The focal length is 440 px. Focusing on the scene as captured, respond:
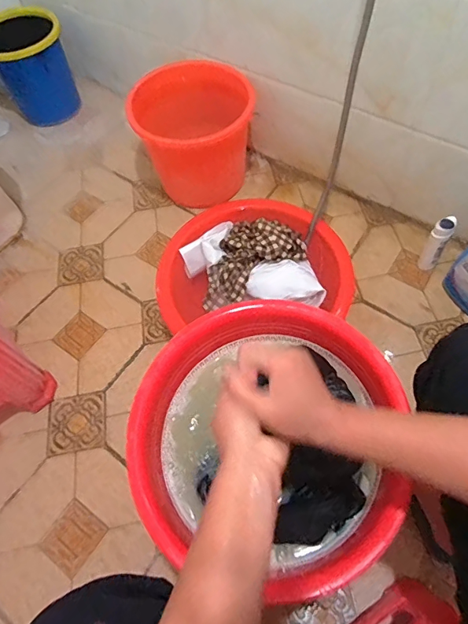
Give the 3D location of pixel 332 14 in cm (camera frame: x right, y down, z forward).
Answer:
(20.2, -61.2, 83.6)

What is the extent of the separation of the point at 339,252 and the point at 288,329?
409 millimetres

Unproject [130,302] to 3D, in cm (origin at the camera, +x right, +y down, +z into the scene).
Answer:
(-25.6, -3.0, 112.4)

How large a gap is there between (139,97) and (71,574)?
3.222ft

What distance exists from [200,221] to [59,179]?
1.839ft

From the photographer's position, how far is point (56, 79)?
1.35 m

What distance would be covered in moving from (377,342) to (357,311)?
0.09 m

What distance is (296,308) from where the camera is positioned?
25.61 inches

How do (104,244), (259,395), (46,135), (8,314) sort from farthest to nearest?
(46,135)
(104,244)
(8,314)
(259,395)

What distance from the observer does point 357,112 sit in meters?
0.98

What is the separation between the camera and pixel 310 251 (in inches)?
41.13

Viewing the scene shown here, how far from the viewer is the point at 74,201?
1276 mm

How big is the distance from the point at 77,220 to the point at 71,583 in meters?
0.84

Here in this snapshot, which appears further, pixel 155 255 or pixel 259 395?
pixel 155 255

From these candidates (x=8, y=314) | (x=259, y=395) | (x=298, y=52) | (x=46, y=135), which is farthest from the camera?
(x=46, y=135)

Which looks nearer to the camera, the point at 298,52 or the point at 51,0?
the point at 298,52

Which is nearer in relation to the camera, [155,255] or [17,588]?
[17,588]

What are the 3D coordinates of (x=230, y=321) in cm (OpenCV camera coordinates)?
(-0.4, 1.0, 65.6)

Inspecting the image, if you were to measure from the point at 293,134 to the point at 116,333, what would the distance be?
2.287ft

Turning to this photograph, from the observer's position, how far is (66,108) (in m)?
1.42

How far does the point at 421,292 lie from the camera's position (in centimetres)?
107.4

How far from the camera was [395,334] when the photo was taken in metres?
1.03

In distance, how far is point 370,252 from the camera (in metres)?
1.14
